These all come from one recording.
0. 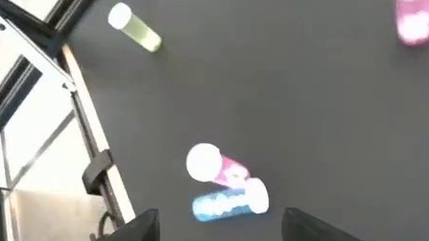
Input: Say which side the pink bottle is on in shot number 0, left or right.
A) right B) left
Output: A) right
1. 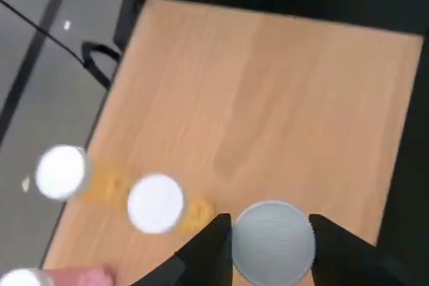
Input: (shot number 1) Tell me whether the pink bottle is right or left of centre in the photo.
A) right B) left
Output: B) left
